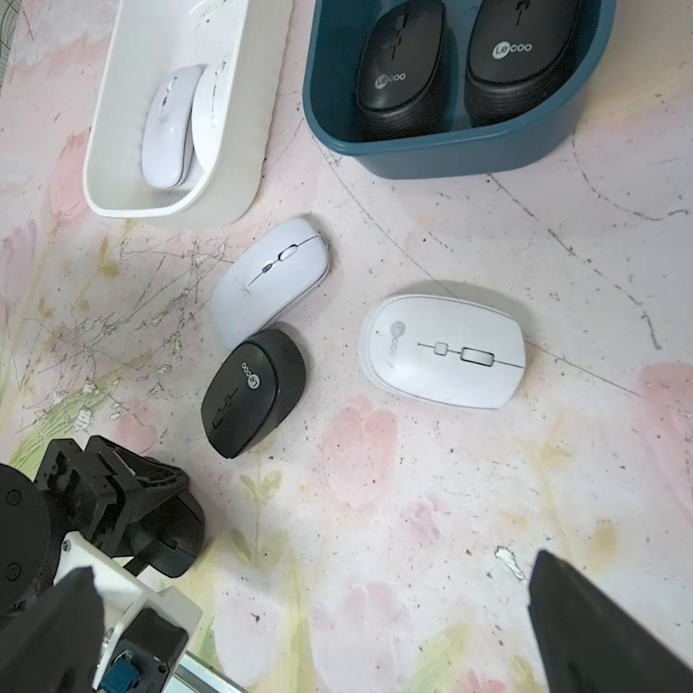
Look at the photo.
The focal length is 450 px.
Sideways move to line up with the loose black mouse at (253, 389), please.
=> Left by 4.2 cm
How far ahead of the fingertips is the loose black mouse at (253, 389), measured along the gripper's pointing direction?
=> 20.0 cm
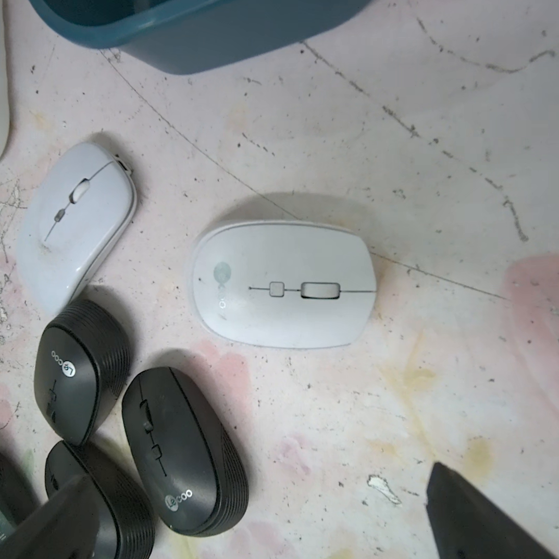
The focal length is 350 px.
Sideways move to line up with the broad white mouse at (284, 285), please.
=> Right by 1.0 cm
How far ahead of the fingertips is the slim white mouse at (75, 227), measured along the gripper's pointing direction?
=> 13.4 cm
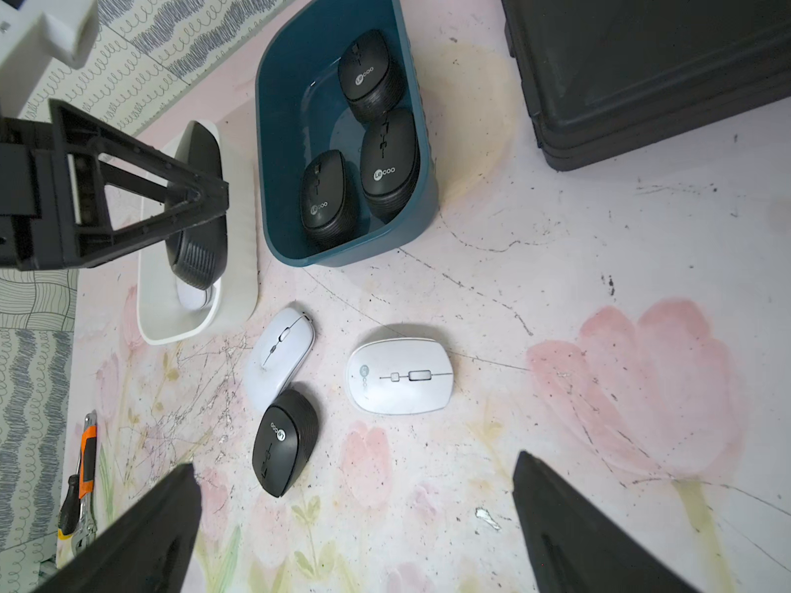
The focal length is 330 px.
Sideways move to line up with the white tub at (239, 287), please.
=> Left by 12.8 cm
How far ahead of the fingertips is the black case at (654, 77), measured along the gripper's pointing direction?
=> 13.9 cm
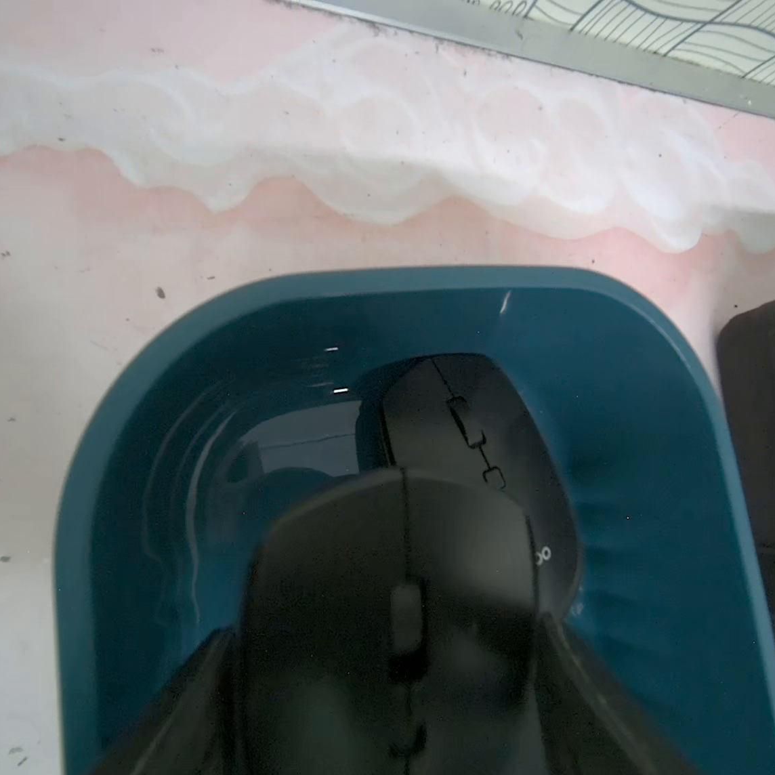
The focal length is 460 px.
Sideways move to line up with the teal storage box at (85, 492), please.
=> Left by 5.2 cm
